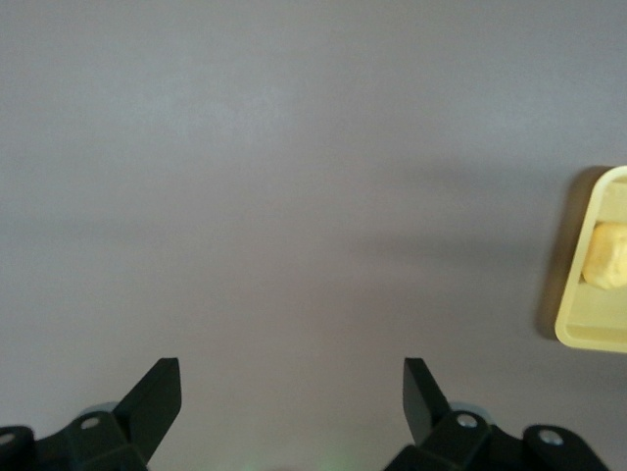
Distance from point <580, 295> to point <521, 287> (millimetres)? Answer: About 87 mm.
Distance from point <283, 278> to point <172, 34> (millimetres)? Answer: About 370 mm.
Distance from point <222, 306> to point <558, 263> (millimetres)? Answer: About 508 mm.
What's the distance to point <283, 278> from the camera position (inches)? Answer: About 22.9 in.
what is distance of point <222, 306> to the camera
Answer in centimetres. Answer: About 60.4 cm.
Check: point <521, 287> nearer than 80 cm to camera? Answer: Yes.
